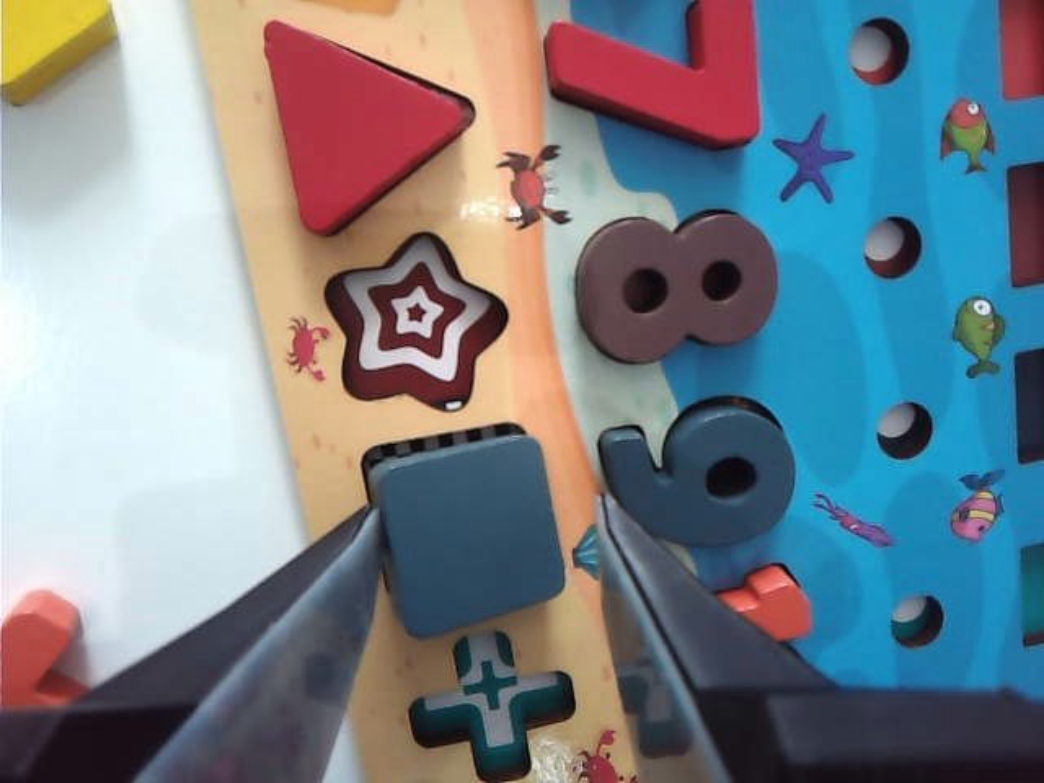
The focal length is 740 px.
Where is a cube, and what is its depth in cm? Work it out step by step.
Pixel: (475, 529)
Opposite edges: (446, 433), (484, 620)
Span in pixels = √((484 − 446)² + (620 − 433)²) = 191 px
Physical span ≈ 3.6 cm
Depth = focal length × physical span ÷ span in pixels = 740 × 3.6 ÷ 191 = 13.9 cm
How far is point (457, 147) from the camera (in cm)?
13.8
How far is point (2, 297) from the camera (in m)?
0.131
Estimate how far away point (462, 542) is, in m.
0.132
